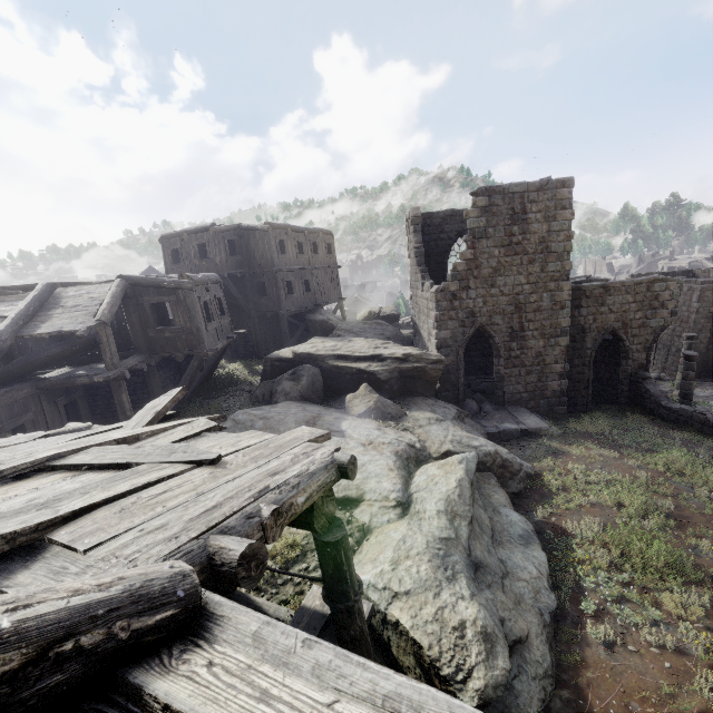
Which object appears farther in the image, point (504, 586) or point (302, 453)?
point (504, 586)

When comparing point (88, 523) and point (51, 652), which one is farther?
point (88, 523)

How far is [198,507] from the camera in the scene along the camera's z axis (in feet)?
9.39

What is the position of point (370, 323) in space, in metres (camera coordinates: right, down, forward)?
(0.88, -2.08, 22.61)

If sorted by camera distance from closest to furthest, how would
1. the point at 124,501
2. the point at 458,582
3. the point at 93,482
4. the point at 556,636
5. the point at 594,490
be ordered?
the point at 124,501 < the point at 93,482 < the point at 458,582 < the point at 556,636 < the point at 594,490

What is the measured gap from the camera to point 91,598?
55.3 inches

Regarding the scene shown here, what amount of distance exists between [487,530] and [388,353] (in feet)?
27.5

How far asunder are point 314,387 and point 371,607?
9965 millimetres

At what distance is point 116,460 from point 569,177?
17849 mm

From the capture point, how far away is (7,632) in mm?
1145

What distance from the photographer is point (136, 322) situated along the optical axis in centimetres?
1347

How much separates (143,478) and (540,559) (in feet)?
25.9

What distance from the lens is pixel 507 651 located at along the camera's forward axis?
4969 millimetres

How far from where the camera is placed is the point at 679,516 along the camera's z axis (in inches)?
355

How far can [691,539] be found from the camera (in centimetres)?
803

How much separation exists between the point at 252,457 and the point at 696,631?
7777 millimetres

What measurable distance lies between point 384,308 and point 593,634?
98.5 feet

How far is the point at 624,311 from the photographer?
56.2ft

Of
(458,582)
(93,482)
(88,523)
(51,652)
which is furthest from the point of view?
(458,582)

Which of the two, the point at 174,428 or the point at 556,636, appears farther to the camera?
the point at 556,636

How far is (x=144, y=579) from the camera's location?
5.34 ft

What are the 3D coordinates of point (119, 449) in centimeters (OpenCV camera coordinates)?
(-268, 105, 404)

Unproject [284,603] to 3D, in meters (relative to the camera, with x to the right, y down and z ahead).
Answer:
(-1.16, 3.98, 5.75)
